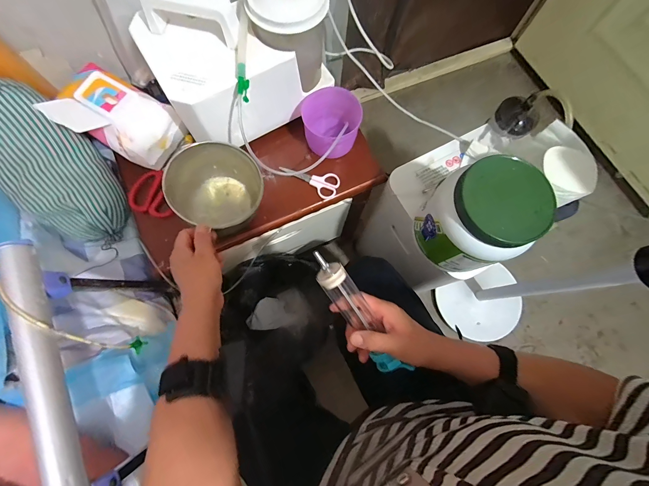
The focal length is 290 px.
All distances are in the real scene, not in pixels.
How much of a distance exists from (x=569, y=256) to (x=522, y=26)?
768 mm

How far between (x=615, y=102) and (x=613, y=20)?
0.694 feet

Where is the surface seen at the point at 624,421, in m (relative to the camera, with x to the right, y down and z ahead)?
(0.274, 0.163, 0.265)

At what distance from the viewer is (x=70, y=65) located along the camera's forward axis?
0.518 meters

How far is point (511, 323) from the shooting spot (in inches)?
34.27

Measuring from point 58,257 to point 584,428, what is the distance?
78.4 centimetres

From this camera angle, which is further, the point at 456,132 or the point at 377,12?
the point at 456,132

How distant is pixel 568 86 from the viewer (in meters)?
0.878

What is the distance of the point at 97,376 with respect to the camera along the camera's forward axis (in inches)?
18.78

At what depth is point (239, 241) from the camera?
20.42 inches

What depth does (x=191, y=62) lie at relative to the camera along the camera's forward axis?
17.14 inches

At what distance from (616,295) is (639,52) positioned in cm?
63.4

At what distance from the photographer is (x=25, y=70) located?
0.484 m

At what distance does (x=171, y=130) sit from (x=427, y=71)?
0.911 meters

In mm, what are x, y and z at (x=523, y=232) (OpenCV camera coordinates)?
(240, -13, 350)

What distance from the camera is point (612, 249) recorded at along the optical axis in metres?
0.816

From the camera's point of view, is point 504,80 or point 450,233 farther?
point 504,80

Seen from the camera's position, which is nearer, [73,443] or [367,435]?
[73,443]

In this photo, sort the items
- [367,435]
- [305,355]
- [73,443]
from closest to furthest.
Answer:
[73,443] → [367,435] → [305,355]

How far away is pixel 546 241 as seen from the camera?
91.9 cm

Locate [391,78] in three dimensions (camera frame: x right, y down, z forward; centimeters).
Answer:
(25.4, -62.1, 109.6)

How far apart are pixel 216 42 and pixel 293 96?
149 mm

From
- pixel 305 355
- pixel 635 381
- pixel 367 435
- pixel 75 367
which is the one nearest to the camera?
pixel 635 381
